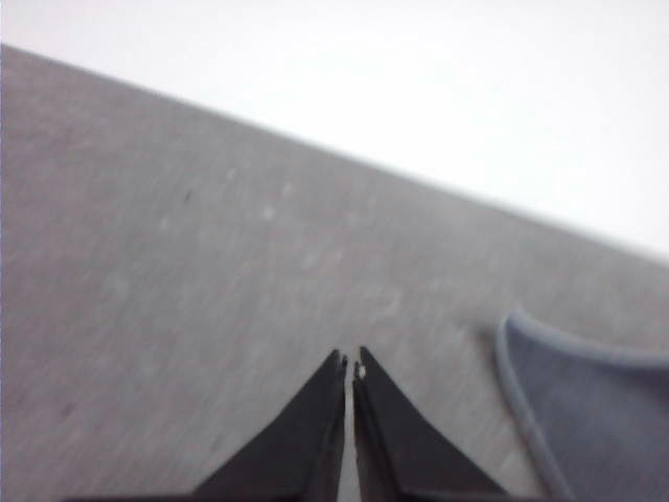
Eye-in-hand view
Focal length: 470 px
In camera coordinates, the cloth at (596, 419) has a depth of 14 in.
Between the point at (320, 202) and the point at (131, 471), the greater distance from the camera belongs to the point at (320, 202).
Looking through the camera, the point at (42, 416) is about 9 in away.
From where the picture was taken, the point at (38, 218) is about 13 in away.
